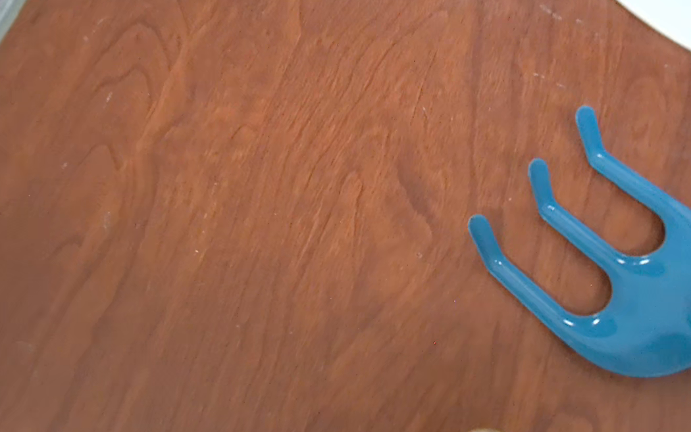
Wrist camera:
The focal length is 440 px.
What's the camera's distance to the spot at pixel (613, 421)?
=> 0.137 m.
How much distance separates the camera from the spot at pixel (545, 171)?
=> 0.175 m.
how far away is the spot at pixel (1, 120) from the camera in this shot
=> 0.286 m.
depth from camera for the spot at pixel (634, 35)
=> 0.198 m.
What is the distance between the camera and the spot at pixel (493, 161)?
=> 0.192 m.
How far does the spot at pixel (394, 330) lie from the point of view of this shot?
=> 0.174 m.
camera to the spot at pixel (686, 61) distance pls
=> 0.185 m.
